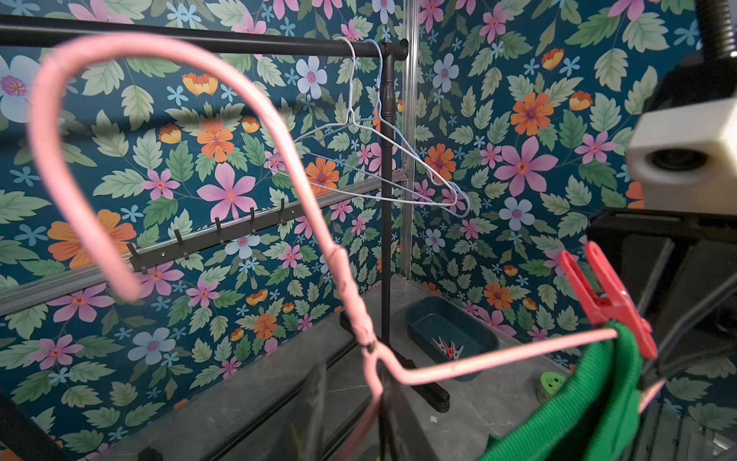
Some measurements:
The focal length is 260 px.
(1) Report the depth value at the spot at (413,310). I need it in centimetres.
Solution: Around 83.3cm.
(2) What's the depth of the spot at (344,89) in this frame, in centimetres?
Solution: Depth: 69.5cm.
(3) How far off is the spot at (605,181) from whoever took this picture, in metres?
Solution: 0.532m.
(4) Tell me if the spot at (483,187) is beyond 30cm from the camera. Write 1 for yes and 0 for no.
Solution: 1
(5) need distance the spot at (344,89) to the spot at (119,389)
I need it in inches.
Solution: Around 33.9in, point to point.
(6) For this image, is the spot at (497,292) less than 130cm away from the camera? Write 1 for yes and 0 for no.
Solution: 1
